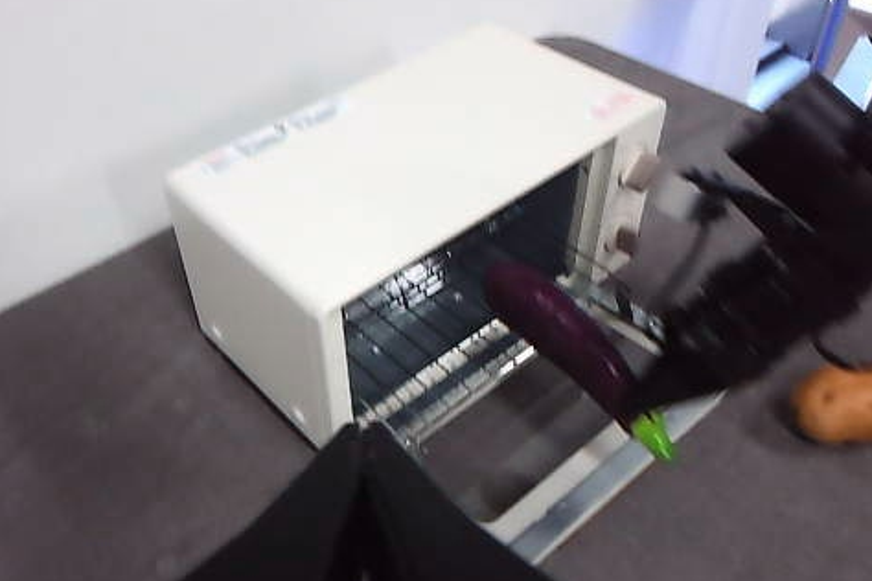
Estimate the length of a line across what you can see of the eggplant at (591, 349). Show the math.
Physical span ≈ 3.6 cm
Edges: (568, 375), (604, 335)
Span in the image = √((604 - 568)² + (375 - 335)²) = 54 px
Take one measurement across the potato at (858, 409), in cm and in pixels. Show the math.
Physical span ≈ 5.5 cm
Edges: (858, 370), (858, 442)
Span in the image = 442 - 370 = 72 px
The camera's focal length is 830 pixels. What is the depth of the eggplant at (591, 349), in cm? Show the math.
Distance from the camera = focal length · physical span / span in the image = 830 · 3.6 / 54 = 55.3 cm
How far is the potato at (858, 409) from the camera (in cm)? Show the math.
Distance from the camera = focal length · physical span / span in the image = 830 · 5.5 / 72 = 63.4 cm
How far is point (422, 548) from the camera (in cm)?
8.9
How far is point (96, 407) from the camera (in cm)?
74.7
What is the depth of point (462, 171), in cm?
62.3
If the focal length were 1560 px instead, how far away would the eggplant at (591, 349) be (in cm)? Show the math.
Distance from the camera = focal length · physical span / span in the image = 1560 · 3.6 / 54 = 104.0 cm
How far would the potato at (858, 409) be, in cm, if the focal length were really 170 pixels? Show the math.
Distance from the camera = focal length · physical span / span in the image = 170 · 5.5 / 72 = 13.0 cm
